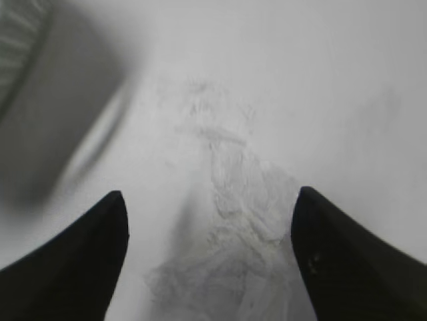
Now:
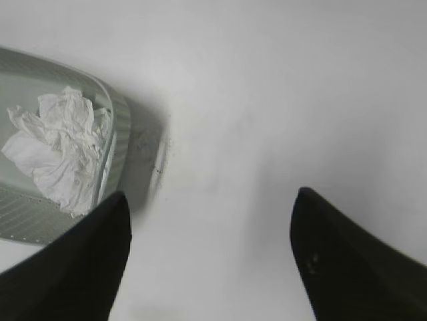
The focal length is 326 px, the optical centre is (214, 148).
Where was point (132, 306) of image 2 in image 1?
out of view
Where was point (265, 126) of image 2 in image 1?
[383, 81]
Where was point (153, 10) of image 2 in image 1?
out of view
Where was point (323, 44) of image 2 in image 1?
out of view
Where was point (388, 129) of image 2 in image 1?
out of view
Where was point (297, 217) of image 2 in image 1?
on the gripper
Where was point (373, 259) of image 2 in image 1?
on the gripper
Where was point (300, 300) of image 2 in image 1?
out of view
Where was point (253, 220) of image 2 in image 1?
hidden
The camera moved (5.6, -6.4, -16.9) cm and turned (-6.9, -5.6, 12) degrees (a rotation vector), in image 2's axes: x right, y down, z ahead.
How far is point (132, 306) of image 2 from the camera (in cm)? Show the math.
In image 1: out of view, so can't triangulate
Estimated depth ≈ 38.6 cm
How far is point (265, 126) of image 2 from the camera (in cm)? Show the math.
In image 1: (383, 81)
Lens distortion: small
With the camera's turn undone = (383, 81) rotated by (6.9, 5.6, -12) degrees = (409, -7)
Disparity in x = 409 - 265 = 144 px
Pixels from centre = 409 - 214 = 195 px
Depth = (focal length * move right - pixels from centre * move ahead) / disparity = (326 * 5.6 - 195 * (-16.9)) / 144 = (1825.6 - (-3295.5)) / 144 = 5121.1 / 144 = 35.6 cm
